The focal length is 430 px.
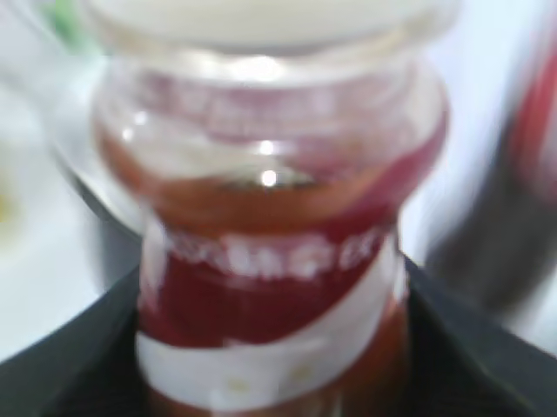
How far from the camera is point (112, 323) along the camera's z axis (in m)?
0.081

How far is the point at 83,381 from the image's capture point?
69 millimetres

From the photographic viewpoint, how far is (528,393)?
0.061 metres

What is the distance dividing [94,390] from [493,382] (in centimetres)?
6.4

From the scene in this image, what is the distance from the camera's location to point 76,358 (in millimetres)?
71

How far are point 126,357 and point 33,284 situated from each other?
0.102m

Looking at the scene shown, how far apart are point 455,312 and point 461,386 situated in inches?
0.55

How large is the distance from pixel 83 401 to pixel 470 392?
64 mm

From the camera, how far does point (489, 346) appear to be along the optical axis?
7.3cm

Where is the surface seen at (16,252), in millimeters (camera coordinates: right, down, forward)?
(-108, 24, 176)

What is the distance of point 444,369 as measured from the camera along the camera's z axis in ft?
0.265

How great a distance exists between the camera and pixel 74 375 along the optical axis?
0.066 metres

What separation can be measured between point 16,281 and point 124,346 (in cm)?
11.2

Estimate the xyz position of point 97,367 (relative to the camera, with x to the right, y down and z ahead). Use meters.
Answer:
(-0.031, 0.030, 0.073)

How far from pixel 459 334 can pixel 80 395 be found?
65mm

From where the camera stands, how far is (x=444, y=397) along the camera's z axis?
8.2 cm

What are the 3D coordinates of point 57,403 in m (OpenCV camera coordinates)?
(-0.032, 0.030, 0.062)

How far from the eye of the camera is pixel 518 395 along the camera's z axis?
0.061m
